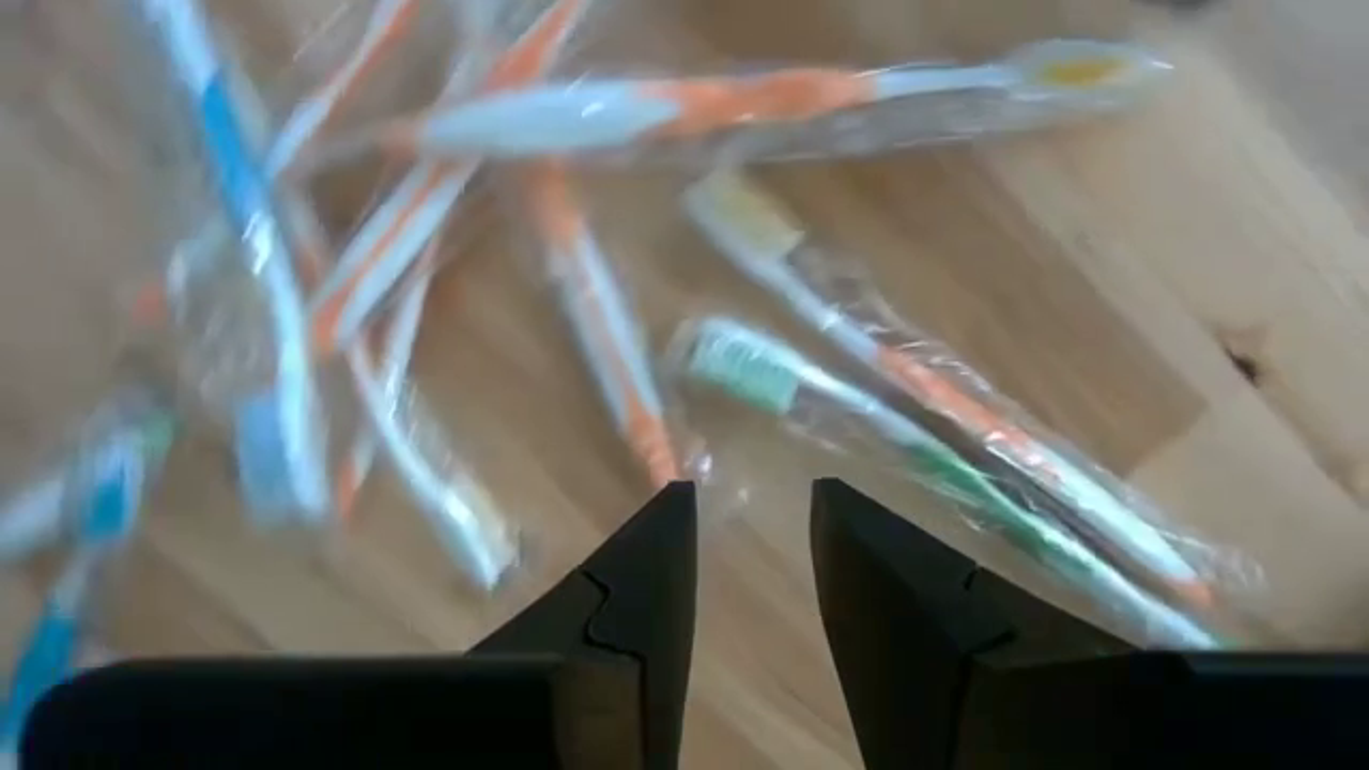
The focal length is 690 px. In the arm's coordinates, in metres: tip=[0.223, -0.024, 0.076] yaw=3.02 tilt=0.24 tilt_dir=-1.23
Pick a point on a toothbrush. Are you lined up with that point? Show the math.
Toothbrush: at (734, 356)
Going straight down, the gripper lands at: (768, 405)
Error right in the image ≈ -0.009 m
Error up in the image ≈ 0.014 m
Image right, in the arm's axes = (cos(yaw), sin(yaw)) = (cos(3.02), sin(3.02)) = (-0.993, 0.121)
Image up, in the arm's axes = (-sin(yaw), cos(yaw)) = (-0.121, -0.993)
Move = error right × image right + error up × image up = -0.009 × (-0.993, 0.121) + 0.014 × (-0.121, -0.993) = (0.007, -0.015) m
New position = tip + move = (0.223, -0.024) + (0.007, -0.015) = (0.230, -0.039) m
Length of the move = √(0.007² + (-0.015)²) = 0.017 m
Lined up (within 0.02 m)? 0.017 < 0.02, so yes
